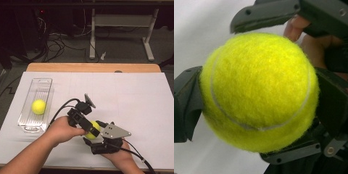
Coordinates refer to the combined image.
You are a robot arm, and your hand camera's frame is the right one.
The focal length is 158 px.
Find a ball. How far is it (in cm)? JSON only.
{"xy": [258, 90], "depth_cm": 7.1}
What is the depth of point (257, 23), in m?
0.089
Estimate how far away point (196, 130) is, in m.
0.156
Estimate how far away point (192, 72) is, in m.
0.093
